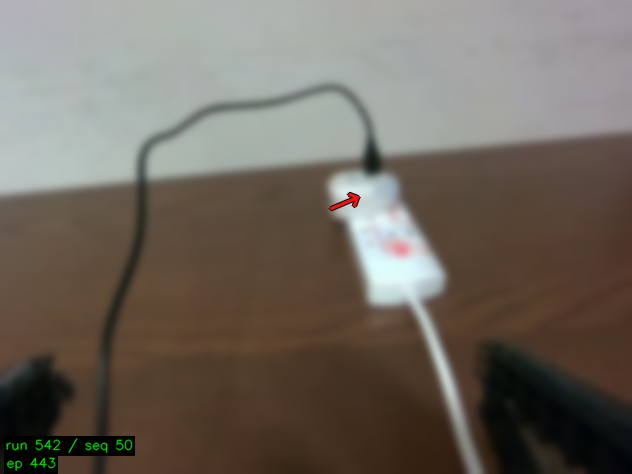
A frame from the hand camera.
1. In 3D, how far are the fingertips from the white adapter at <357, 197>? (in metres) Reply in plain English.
0.340 meters, roughly.
